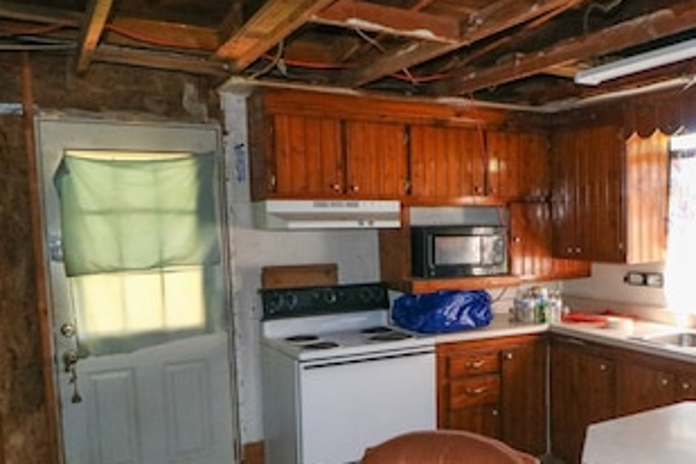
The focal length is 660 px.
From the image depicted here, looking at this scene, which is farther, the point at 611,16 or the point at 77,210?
the point at 77,210

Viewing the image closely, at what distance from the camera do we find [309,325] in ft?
14.2

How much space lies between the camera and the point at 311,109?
4.04m

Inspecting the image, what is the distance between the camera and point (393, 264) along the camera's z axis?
4.43 metres

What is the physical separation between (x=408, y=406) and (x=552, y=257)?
5.50 ft

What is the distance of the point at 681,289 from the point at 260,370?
2.75m

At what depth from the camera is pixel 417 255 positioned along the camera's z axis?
4305mm

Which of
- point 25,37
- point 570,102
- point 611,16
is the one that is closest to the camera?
point 611,16

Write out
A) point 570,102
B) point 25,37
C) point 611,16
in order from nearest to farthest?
point 611,16
point 25,37
point 570,102

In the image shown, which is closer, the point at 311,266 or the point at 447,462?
the point at 447,462

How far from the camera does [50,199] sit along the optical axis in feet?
12.9

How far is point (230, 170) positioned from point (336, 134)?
67 cm

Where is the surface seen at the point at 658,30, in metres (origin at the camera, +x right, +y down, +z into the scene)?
(1.16, -0.76, 2.35)

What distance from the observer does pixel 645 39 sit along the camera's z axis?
2.45 m

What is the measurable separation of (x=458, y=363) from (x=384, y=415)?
584mm

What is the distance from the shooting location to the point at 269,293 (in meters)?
4.26

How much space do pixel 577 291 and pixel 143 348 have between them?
3016 mm

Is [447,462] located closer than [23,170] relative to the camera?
Yes

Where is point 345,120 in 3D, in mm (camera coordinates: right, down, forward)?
(21, -657, 4129)

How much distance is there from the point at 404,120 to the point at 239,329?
64.8 inches

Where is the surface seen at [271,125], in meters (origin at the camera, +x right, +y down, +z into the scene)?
(-0.39, -0.59, 3.97)

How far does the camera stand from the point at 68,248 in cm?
389

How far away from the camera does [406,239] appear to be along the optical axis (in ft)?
14.2
